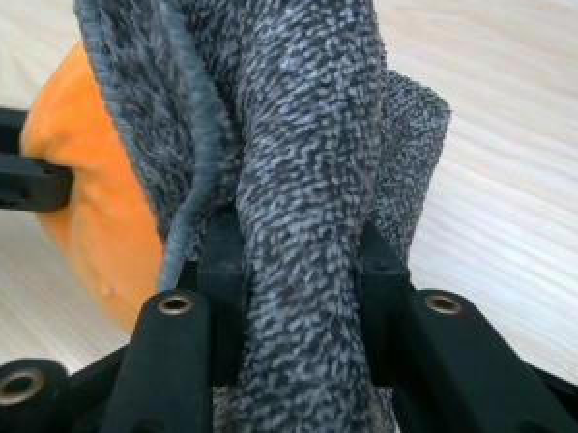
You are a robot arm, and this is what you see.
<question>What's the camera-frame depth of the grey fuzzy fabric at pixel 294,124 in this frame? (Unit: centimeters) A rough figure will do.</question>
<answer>8cm.</answer>
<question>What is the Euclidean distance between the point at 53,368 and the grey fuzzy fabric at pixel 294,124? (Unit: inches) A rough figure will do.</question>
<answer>2in.</answer>
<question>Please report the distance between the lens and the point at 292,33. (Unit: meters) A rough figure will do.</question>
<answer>0.08m.</answer>
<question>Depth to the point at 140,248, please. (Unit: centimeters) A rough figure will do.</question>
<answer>14cm.</answer>
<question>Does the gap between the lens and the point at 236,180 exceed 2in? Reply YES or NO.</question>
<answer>YES.</answer>
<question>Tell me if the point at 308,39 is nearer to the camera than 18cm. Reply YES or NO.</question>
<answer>YES.</answer>
